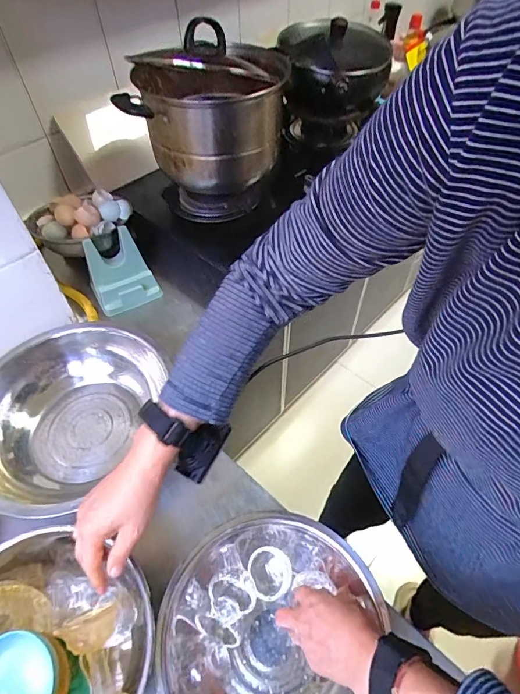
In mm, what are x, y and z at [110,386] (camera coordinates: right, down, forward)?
(-251, 67, 679)

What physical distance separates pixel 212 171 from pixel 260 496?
547mm

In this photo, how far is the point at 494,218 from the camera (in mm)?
222

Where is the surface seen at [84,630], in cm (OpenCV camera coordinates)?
(-18.2, 29.5, 42.0)

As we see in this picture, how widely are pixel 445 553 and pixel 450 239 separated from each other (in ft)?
1.283

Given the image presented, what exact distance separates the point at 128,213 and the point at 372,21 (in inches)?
38.01

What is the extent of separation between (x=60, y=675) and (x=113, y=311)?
551 mm

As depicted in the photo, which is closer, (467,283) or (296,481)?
(467,283)

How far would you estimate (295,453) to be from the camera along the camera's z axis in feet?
5.113

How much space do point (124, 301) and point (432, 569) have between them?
0.656 m

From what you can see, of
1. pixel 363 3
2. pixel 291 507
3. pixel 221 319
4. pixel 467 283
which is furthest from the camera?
pixel 291 507

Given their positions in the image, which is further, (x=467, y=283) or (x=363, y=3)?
(x=363, y=3)

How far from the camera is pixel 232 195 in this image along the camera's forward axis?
0.772 m

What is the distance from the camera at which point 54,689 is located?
0.397 m

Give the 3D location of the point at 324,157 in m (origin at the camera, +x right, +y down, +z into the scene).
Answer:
(0.155, -0.453, 0.968)

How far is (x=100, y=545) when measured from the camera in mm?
378

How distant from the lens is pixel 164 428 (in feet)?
1.260

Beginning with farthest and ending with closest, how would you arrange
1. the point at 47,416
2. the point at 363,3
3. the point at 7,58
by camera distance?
the point at 363,3 → the point at 7,58 → the point at 47,416

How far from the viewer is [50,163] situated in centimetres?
84.0

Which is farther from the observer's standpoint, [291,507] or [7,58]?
[291,507]

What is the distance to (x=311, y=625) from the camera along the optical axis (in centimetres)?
40.4

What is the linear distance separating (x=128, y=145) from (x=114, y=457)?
30.79 inches

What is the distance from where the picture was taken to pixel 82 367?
661 mm
